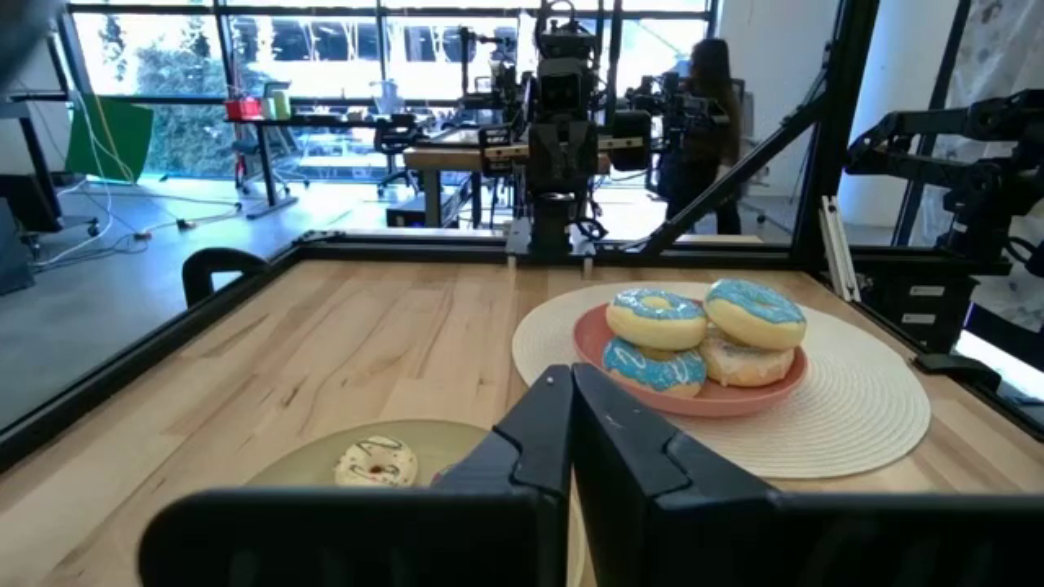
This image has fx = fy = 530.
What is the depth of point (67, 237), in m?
3.604
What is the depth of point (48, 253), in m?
3.331
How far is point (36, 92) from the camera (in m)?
3.480
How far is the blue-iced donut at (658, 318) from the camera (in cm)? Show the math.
Real size ≈ 8.1 cm
Edge pixels: (606, 309), (705, 329)
Size in the image = sqrt((705 - 606)^2 + (329 - 309)^2) = 101 px
Depth = focal length * real size / size in the image = 530 * 8.1 / 101 = 42.5 cm
